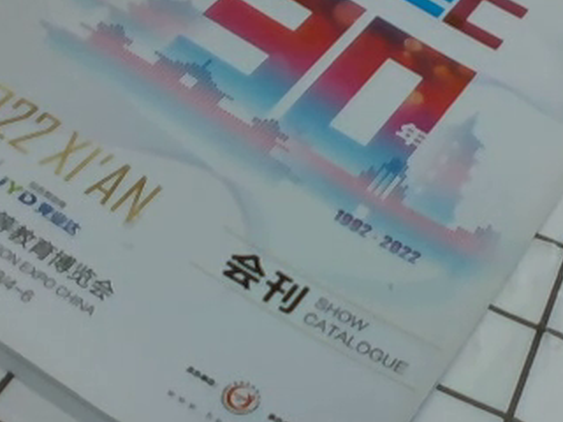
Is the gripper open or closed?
The gripper can't be seen in this photo, so there's no telling whether it is open or closed.

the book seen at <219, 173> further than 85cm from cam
no

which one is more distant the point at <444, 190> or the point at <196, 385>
the point at <444, 190>

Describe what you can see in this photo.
A pale printed catalogue with Chinese and English text lies at an angle and fills most of the view. Its cover has large red and blue lettering above a skyline design. White tiles with dark lines between them show at the edges.

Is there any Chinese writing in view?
Yes, there is.

